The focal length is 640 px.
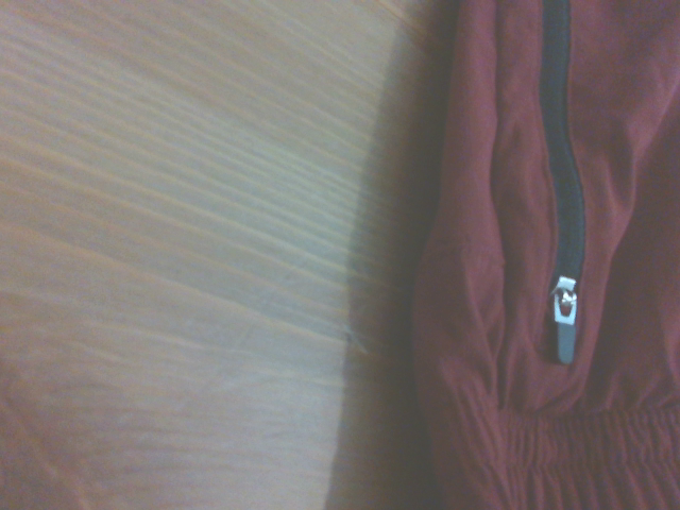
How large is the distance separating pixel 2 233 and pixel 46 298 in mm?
12

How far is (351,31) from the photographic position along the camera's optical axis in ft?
0.532

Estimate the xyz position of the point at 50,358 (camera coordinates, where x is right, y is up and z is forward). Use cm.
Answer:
(-4.6, -1.7, 10.4)

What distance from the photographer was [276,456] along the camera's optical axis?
0.127 m

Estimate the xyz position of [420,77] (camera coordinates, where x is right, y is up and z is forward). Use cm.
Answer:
(2.2, 4.9, 17.7)

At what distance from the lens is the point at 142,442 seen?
4.37 inches

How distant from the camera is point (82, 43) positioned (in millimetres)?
116

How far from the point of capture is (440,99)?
0.597ft

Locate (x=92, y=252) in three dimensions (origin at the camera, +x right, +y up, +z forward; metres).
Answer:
(-0.042, 0.000, 0.111)

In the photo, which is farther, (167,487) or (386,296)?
(386,296)

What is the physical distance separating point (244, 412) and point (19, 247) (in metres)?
0.050

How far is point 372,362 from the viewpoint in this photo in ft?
0.487

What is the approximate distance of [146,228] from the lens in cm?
11.8

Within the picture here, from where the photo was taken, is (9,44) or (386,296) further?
(386,296)

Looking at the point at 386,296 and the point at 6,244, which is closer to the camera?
the point at 6,244

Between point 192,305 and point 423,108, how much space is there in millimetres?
89

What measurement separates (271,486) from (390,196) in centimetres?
7.5

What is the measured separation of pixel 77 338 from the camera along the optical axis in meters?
0.107

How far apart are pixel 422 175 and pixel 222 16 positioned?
0.213ft

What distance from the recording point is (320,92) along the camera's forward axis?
0.152 meters
